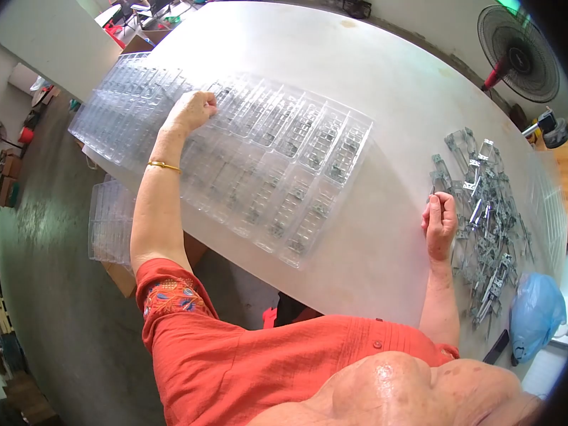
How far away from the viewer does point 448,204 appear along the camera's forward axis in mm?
333

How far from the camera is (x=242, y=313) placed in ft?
3.601

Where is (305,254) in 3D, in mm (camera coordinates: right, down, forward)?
(43, 79, 417)

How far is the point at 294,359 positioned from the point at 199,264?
3.435 ft

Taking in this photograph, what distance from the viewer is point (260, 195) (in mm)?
429

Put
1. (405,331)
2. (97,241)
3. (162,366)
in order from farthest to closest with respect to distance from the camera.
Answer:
1. (97,241)
2. (405,331)
3. (162,366)

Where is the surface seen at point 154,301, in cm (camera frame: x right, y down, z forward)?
(-15.1, 10.6, 20.9)

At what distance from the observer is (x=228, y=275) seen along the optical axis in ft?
3.612

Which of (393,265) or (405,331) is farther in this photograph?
(393,265)

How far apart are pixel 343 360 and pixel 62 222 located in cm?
255.3

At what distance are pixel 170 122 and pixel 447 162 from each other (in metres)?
0.624

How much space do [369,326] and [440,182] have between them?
1.219 feet

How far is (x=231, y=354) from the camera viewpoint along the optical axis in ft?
0.639

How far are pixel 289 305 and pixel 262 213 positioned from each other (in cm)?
29.5

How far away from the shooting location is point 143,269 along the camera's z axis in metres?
0.249

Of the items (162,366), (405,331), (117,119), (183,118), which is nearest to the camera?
(162,366)

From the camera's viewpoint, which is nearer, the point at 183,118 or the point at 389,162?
the point at 183,118

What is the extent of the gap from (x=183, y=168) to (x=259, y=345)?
391mm

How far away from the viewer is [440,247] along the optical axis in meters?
0.339

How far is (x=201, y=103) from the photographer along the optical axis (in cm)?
34.7

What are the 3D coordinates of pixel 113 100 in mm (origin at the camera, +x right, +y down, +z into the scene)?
(-475, -330, 414)

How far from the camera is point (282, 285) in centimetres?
41.2

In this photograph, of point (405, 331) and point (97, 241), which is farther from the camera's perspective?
point (97, 241)
